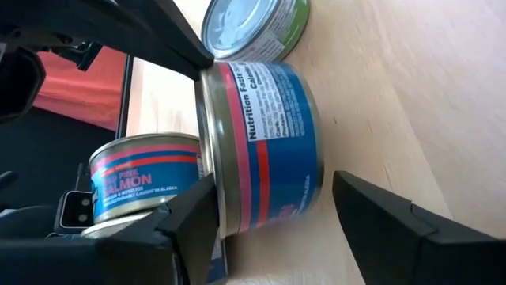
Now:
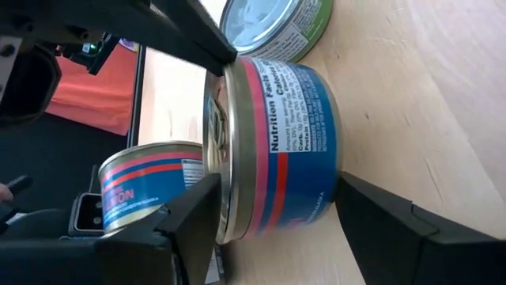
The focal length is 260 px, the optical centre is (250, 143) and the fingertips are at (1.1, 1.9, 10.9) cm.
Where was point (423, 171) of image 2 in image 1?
[381, 173]
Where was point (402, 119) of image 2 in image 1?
[366, 126]
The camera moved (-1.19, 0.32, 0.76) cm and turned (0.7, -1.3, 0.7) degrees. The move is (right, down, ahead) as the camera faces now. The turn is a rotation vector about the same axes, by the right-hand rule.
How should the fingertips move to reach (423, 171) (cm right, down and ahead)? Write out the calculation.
In image 1: (381, 173)
Lens distortion: small
With the camera's turn undone = (381, 173) rotated by (-0.7, 1.3, -0.7) degrees = (389, 175)
Disparity in x = 389 - 423 = -34 px
Pixels from centre = 389 - 250 = 139 px
Depth = (focal length * move right - pixels from centre * move ahead) / disparity = (260 * (-1.19) - 139 * 0.76) / (-34) = (-309.4 - 105.64) / (-34) = -415.04 / (-34) = 12.2 cm
Right of the camera ~ 8.3 cm
Down from the camera ~ 1.3 cm
Offset = (right, down, depth) - fingertips = (8.3, 1.3, 12.2) - (1.1, 1.9, 10.9) = (7.2, -0.6, 1.3) cm
Between the fingers? no
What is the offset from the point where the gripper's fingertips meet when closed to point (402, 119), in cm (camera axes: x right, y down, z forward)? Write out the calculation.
In image 1: (366, 126)
Lens distortion: small
With the camera's turn undone = (366, 126) rotated by (-0.7, 1.3, -0.7) degrees = (373, 128)
Disparity in x = 373 - 402 = -29 px
Pixels from centre = 373 - 250 = 123 px
Depth = (focal length * move right - pixels from centre * move ahead) / disparity = (260 * (-1.19) - 123 * 0.76) / (-29) = (-309.4 - 93.48) / (-29) = -402.88 / (-29) = 13.9 cm
Right of the camera = (x - centre x) * depth / focal length = (402 - 250) * 13.9 / 260 = 8.1 cm
Down from the camera = (y - centre y) * depth / focal length = (119 - 143) * 13.9 / 260 = -1.3 cm
Offset = (right, down, depth) - fingertips = (8.1, -1.3, 13.9) - (1.1, 1.9, 10.9) = (7.0, -3.2, 3.0) cm
Between the fingers? no
